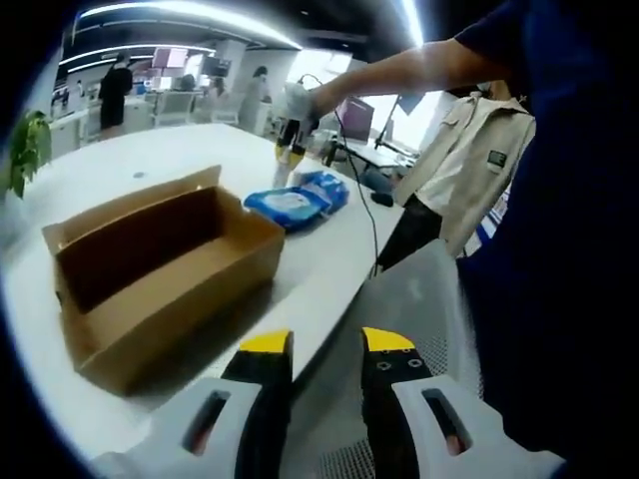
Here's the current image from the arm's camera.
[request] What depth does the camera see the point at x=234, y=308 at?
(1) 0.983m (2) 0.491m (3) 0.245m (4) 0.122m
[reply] 3
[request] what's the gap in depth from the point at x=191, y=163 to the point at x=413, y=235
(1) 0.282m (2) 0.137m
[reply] 1
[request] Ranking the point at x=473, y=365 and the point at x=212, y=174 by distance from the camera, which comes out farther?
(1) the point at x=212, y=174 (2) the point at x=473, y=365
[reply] 1
